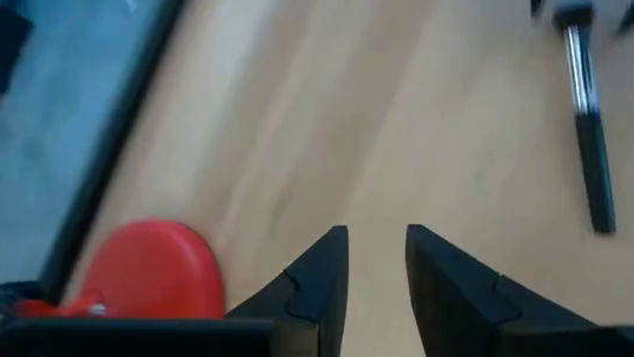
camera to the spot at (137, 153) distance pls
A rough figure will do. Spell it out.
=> thirty-eight centimetres
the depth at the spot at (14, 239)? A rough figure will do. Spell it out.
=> two hundred seven centimetres
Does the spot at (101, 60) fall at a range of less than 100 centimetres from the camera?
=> no
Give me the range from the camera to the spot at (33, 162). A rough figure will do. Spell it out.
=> two hundred eleven centimetres
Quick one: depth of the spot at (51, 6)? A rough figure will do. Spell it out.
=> two hundred thirty-one centimetres
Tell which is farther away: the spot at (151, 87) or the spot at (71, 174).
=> the spot at (71, 174)
